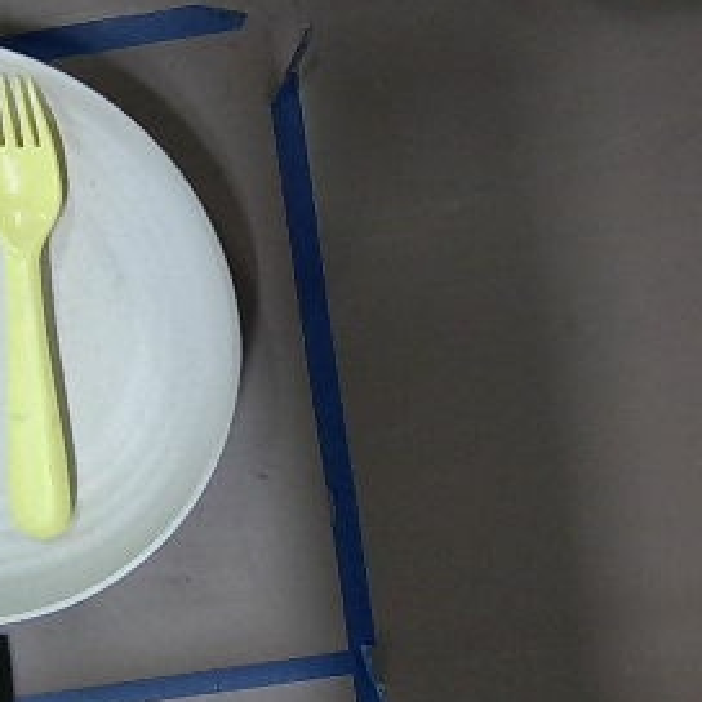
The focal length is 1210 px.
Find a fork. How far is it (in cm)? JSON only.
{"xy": [21, 148], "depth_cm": 39.2}
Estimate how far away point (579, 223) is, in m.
0.41
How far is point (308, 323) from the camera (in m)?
0.42
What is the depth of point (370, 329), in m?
0.42
